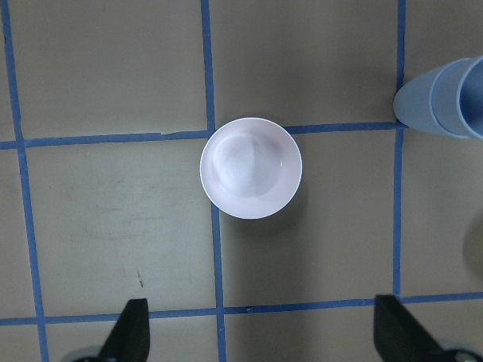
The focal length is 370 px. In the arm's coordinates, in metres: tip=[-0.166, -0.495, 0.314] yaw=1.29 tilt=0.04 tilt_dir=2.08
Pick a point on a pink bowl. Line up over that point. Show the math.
Pink bowl: pixel (250, 169)
Going straight down, the gripper lands at: (234, 197)
Offset right in the image ≈ 0.022 m
Offset up in the image ≈ 0.035 m
Image right, in the arm's axes = (cos(yaw), sin(yaw)) = (cos(1.29), sin(1.29)) = (0.277, 0.961)
Image up, in the arm's axes = (-sin(yaw), cos(yaw)) = (-0.961, 0.277)
Move = offset right × image right + offset up × image up = 0.022 × (0.277, 0.961) + 0.035 × (-0.961, 0.277) = (-0.028, 0.031) m
Target = tip + move = (-0.166, -0.495) + (-0.028, 0.031) = (-0.194, -0.464) m
Length of the move = √((-0.028)² + 0.031²) = 0.042 m
Lined up to begin with (within 0.02 m)? 0.042 ≥ 0.02, so no
